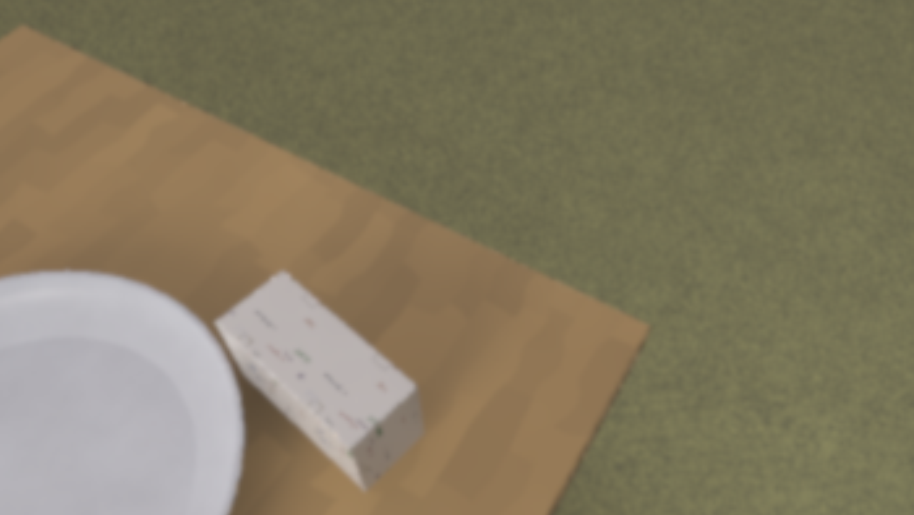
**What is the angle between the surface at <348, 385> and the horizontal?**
0 degrees

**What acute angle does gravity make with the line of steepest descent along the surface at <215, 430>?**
61 degrees

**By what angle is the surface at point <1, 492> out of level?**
0 degrees

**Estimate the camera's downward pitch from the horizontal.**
54 degrees

